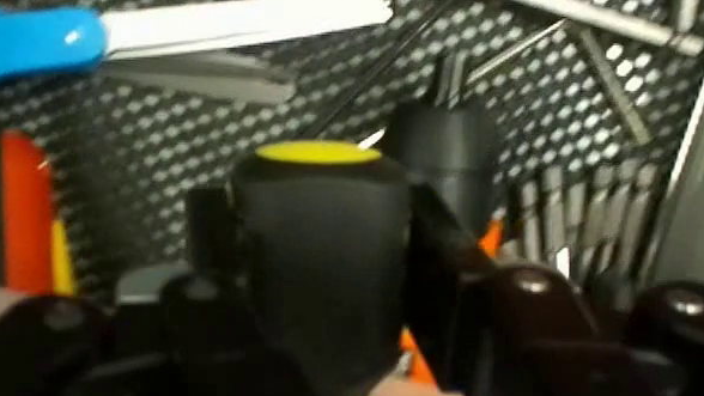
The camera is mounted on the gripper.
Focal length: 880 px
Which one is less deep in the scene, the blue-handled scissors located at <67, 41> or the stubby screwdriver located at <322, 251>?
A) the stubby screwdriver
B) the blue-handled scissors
A)
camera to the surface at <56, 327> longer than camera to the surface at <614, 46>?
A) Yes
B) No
B)
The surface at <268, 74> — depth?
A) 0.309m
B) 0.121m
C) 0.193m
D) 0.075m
A)
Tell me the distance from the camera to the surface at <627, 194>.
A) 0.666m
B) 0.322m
B)
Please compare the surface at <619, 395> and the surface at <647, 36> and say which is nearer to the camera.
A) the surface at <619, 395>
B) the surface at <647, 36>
A)
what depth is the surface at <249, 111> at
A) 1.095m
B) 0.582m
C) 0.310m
C)
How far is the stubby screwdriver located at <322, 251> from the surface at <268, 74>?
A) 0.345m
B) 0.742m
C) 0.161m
C)
